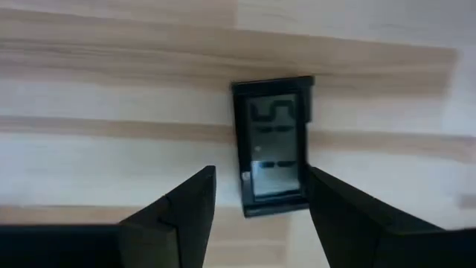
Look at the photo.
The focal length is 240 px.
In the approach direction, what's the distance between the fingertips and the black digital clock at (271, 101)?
0.011 metres

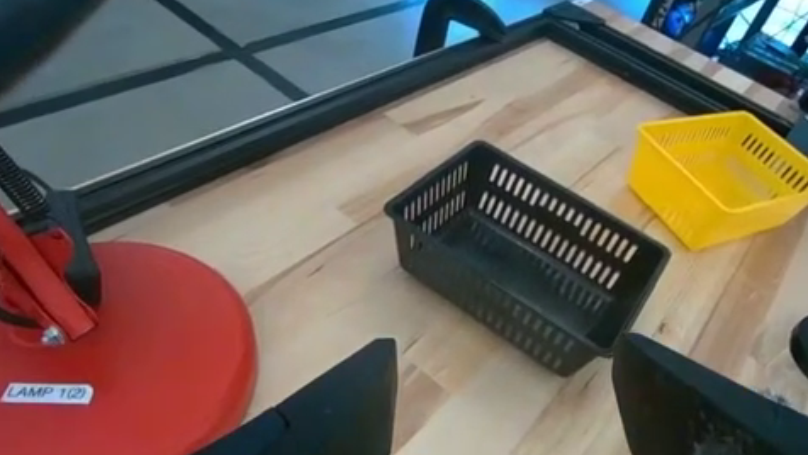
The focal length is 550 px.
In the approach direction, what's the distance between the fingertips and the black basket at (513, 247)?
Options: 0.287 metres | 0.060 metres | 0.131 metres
0.287 metres

